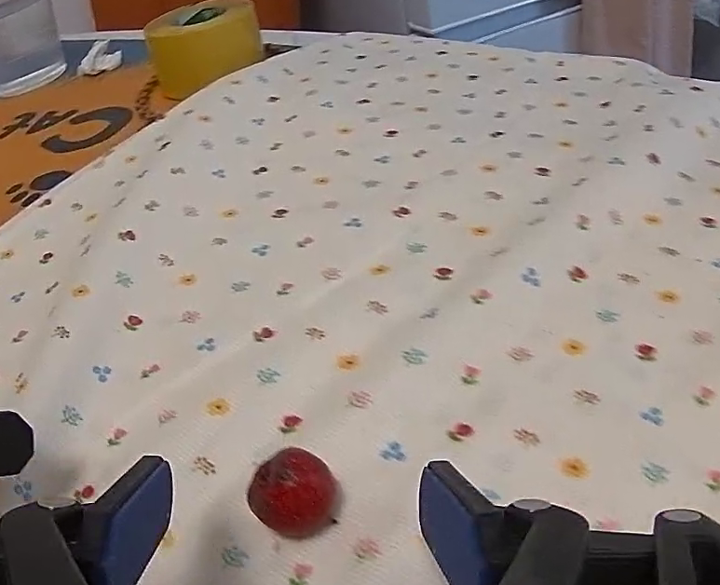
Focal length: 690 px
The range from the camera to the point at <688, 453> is 191mm.
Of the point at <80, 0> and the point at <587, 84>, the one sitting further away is the point at <80, 0>.
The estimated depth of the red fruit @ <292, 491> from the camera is 181mm.
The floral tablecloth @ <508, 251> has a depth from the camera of 270mm.
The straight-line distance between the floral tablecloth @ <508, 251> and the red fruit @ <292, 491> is 136mm.
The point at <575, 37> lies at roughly 1074mm from the camera.
